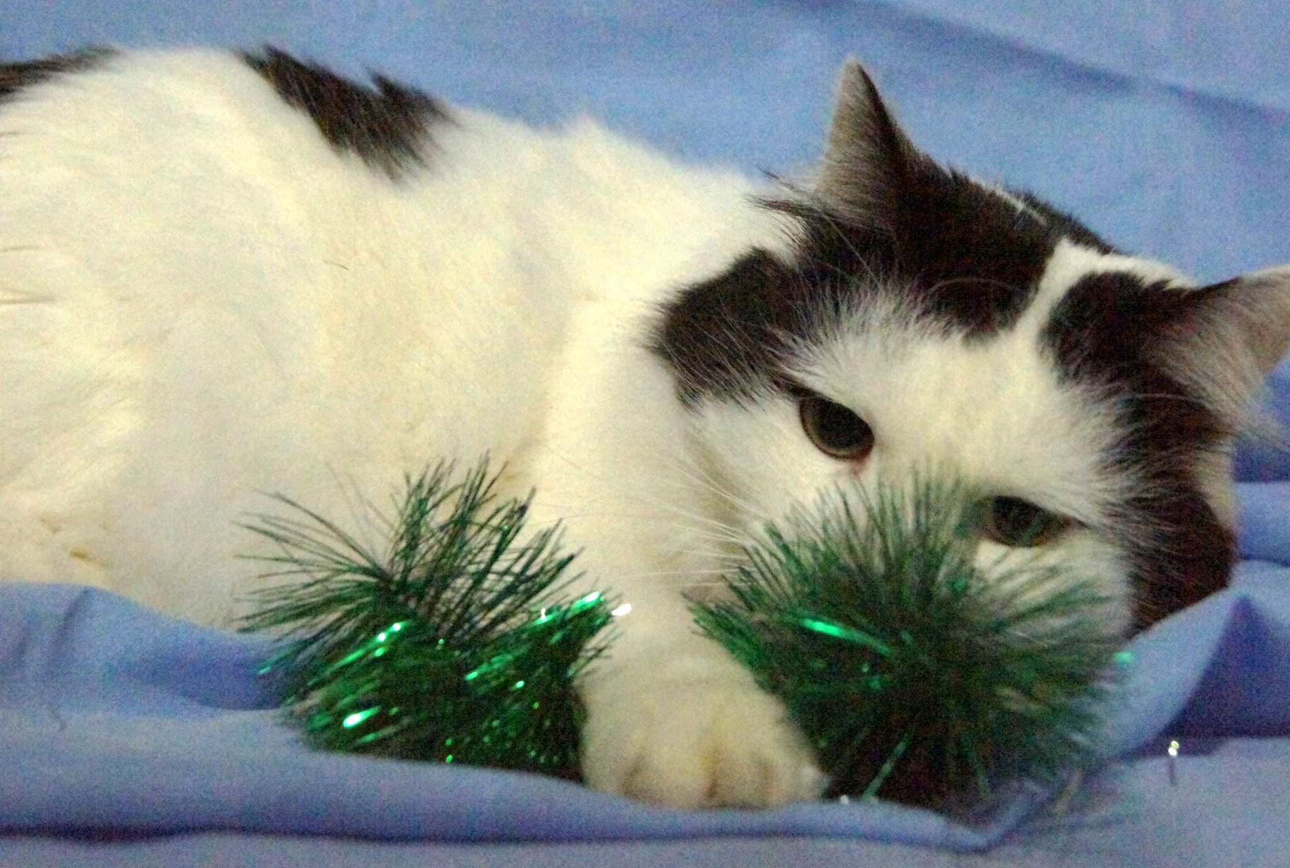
Prompt: What's the camera's distance to the green tinsel garland located at (x=787, y=616)?
Response: 301mm

Prompt: How far from the camera would you say point (x=1184, y=454) is?
Response: 359mm

Prompt: How far from the camera would you say point (x=984, y=399) is?
Response: 331mm

Prompt: What's the depth of point (x=1280, y=702) in this frame?
Response: 358mm

Prompt: What's the camera's distance to point (x=874, y=441)?
Response: 339mm

